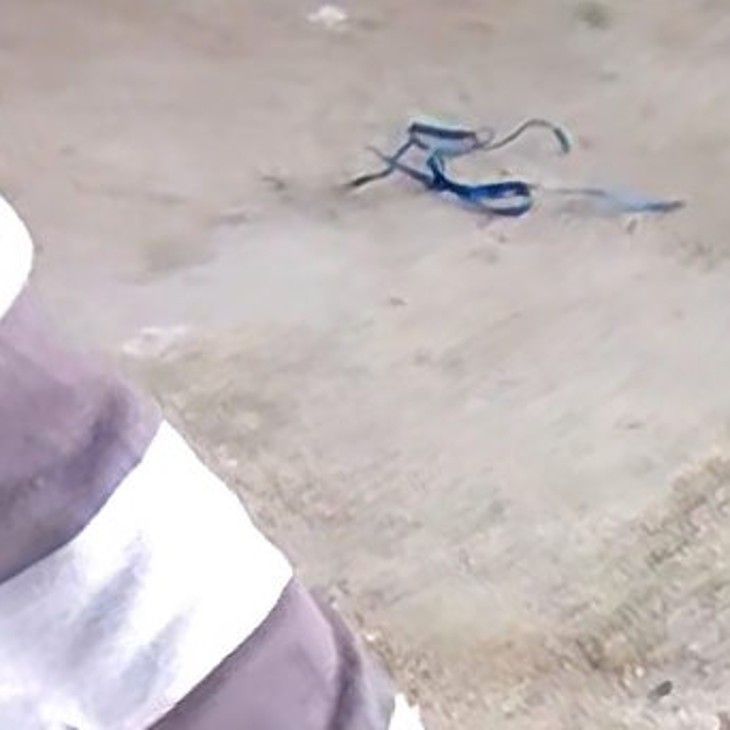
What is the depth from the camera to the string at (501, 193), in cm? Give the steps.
Edges: (344, 185), (681, 205)
Physical span across the view ≈ 30.8 cm
Apparent span = √((681 − 344)² + (205 − 185)²) = 338 px
Focal length ≈ 1360 px
Depth = focal length × physical span ÷ apparent span = 1360 × 30.8 ÷ 338 = 123.9 cm
